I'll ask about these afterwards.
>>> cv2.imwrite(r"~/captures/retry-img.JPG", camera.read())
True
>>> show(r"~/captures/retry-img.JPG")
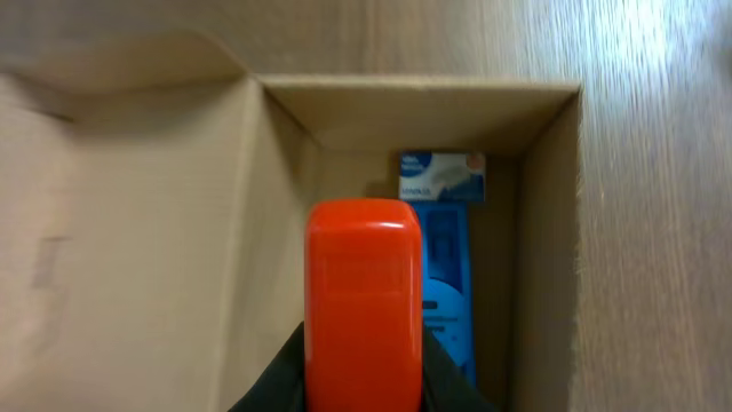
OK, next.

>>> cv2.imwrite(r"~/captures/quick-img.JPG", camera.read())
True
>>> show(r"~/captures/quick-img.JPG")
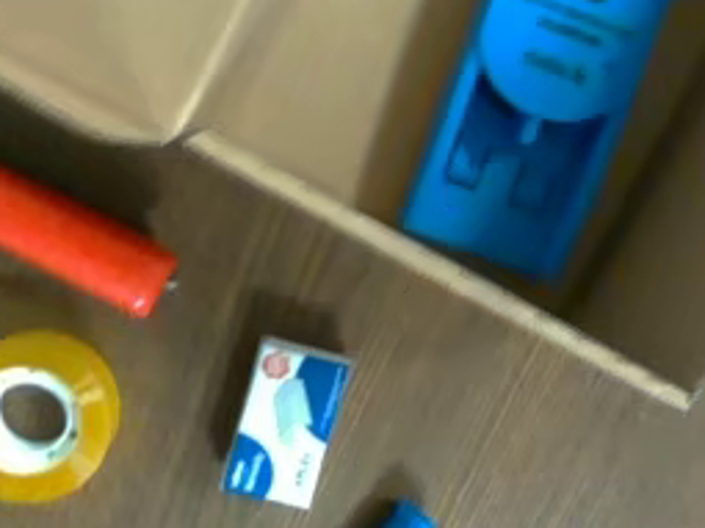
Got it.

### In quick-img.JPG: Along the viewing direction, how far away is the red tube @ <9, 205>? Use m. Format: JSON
{"answer_m": 0.256}

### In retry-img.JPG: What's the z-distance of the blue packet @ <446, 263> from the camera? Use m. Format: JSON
{"answer_m": 0.214}

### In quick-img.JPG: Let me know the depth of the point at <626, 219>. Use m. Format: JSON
{"answer_m": 0.303}

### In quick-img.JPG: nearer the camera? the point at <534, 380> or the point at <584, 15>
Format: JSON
{"answer": "point at <584, 15>"}

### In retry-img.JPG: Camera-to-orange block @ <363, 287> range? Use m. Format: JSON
{"answer_m": 0.060}

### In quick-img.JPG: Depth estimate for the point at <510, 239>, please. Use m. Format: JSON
{"answer_m": 0.293}

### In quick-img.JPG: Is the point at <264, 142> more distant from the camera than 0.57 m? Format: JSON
{"answer": false}

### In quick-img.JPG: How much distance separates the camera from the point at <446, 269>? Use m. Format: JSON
{"answer_m": 0.202}

